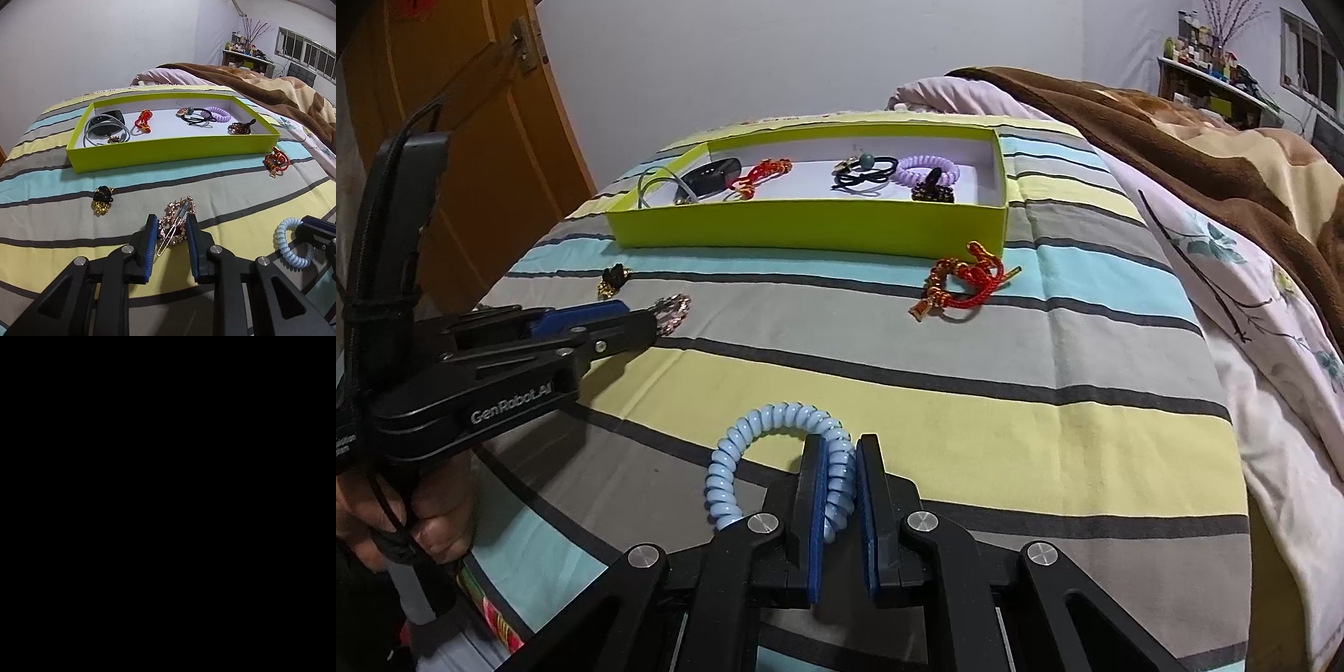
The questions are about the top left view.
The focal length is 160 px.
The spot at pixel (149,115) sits 9.6 in from the camera.
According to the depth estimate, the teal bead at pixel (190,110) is 10.5 in from the camera.
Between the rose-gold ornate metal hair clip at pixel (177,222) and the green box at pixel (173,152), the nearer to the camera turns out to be the rose-gold ornate metal hair clip.
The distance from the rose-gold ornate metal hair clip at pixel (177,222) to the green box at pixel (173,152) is 3.0 in.
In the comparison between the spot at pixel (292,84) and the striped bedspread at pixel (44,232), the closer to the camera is the striped bedspread at pixel (44,232).
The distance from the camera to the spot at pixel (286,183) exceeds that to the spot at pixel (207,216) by 1.2 in.
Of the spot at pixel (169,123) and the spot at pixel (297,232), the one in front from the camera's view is the spot at pixel (297,232).
